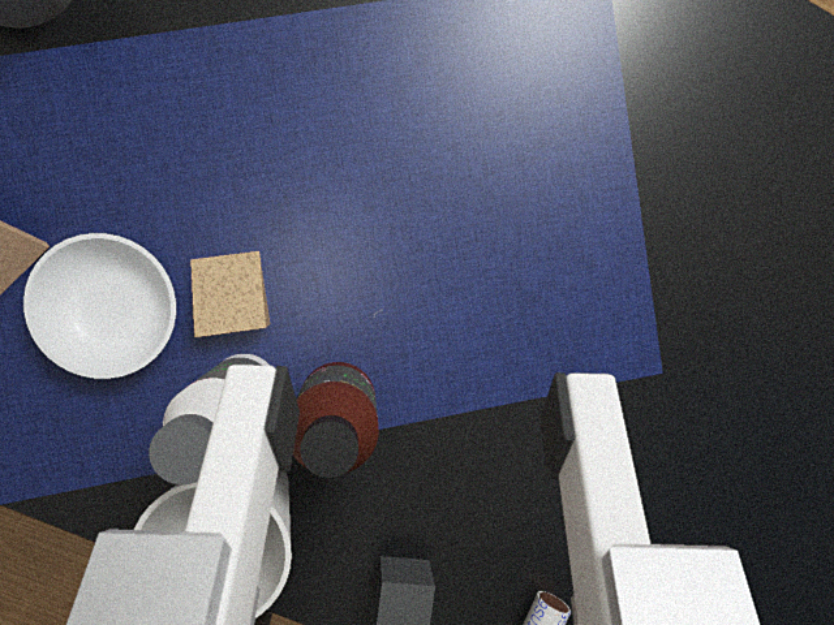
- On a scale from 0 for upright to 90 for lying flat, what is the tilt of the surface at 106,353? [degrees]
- ~44°.
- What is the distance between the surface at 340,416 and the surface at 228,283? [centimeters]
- ~13.8 centimeters.
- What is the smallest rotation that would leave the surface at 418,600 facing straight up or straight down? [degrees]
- ~0°.
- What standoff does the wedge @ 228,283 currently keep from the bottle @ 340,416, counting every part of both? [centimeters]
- ~4.4 centimeters.
